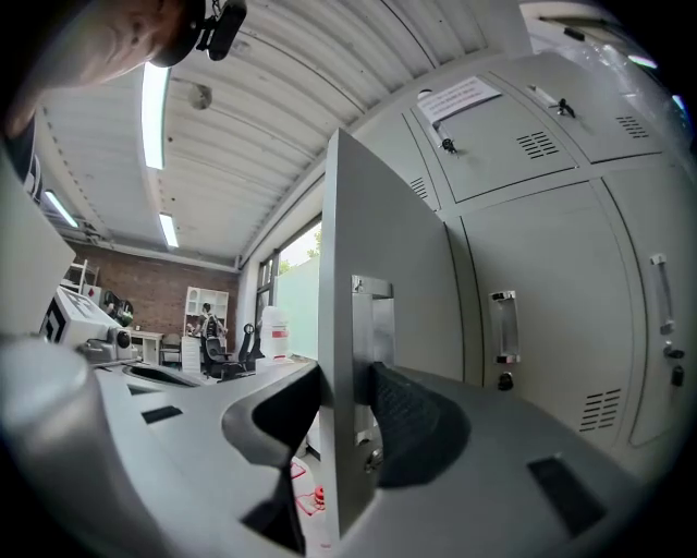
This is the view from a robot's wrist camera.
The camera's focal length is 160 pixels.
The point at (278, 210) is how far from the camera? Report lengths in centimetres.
209.3

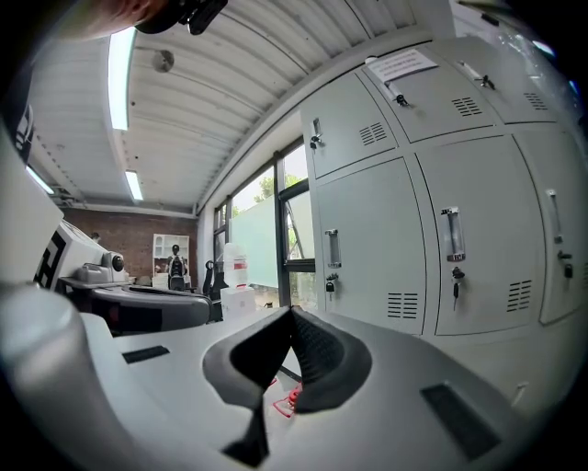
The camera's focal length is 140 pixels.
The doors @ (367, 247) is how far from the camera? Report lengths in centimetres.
31.6

